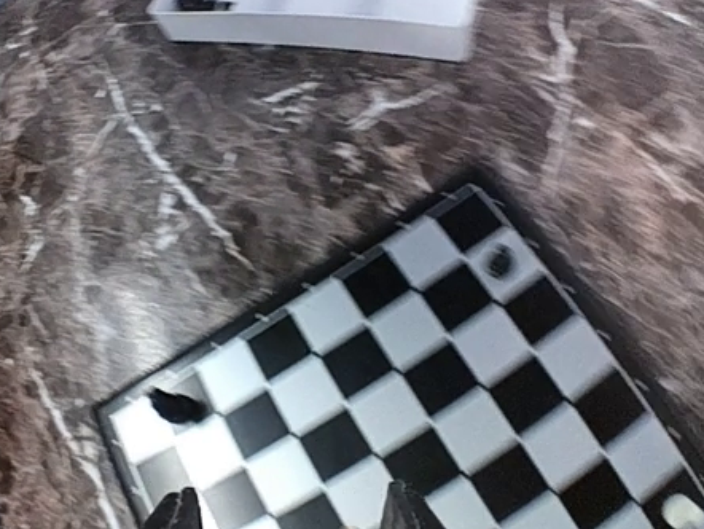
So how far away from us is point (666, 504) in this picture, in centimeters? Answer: About 22.5 centimeters from the camera.
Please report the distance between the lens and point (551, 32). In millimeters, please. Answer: That's 360 millimeters.
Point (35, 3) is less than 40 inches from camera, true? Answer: yes
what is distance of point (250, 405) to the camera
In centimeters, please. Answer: About 28.5 centimeters.
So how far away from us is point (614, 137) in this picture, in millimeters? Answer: 321 millimeters from the camera.
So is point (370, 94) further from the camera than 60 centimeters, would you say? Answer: no
